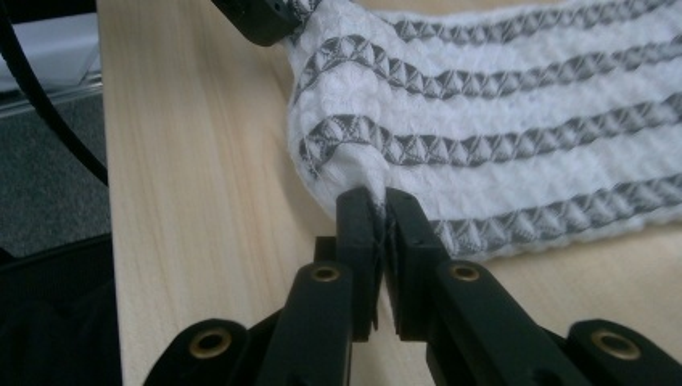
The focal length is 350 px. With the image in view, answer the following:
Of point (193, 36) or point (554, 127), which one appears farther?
point (193, 36)

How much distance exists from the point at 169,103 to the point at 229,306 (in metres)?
0.095

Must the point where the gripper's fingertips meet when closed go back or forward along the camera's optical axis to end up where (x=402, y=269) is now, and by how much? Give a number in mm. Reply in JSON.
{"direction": "back", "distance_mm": 37}

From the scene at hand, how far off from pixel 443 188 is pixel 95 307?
0.803 feet

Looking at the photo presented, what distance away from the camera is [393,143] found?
0.125 meters

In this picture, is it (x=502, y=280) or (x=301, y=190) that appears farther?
(x=301, y=190)

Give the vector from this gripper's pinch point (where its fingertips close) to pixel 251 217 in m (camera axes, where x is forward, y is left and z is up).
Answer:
(0.014, 0.041, -0.003)

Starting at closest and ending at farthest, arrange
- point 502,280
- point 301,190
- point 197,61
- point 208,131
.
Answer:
point 502,280 < point 301,190 < point 208,131 < point 197,61

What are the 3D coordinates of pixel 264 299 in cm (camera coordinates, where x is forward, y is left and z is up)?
(11.3, 2.5, -3.5)

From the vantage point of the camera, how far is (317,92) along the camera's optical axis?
110mm

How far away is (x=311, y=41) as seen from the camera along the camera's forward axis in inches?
5.35

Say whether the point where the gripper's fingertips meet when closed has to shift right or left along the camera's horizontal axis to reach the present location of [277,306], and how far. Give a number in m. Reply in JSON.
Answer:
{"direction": "left", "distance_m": 0.029}

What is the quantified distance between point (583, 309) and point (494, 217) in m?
0.034

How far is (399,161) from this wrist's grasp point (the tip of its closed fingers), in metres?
0.023

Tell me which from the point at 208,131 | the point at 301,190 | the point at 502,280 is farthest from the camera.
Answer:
the point at 208,131

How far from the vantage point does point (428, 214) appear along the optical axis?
11.0 cm

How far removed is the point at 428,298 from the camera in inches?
2.96

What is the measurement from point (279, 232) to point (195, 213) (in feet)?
0.104

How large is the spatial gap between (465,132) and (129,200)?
131 mm

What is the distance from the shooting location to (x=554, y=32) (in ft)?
0.589

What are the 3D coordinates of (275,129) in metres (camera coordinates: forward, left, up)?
(0.148, 0.027, 0.027)

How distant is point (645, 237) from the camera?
11.1 cm

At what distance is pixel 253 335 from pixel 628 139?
158 mm

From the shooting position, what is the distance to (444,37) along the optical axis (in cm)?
17.4

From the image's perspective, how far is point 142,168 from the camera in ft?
0.445

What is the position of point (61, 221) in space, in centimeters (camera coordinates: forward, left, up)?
(80.0, 64.2, -6.5)

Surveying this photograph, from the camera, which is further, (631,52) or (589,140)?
(631,52)
